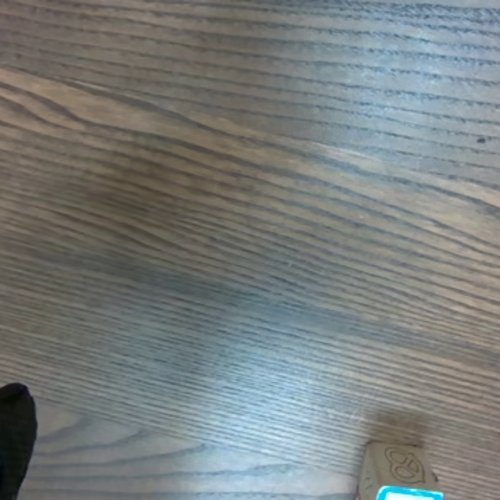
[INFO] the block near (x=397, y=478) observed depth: 218 millimeters.
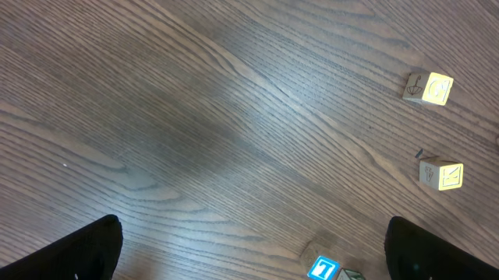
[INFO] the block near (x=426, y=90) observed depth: 267 millimeters.
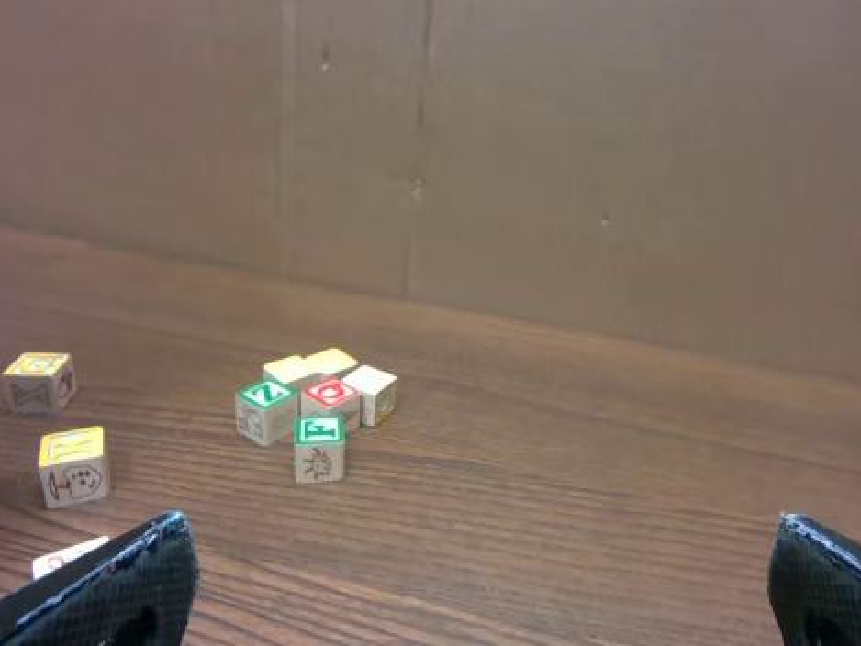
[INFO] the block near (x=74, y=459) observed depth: 325 millimeters.
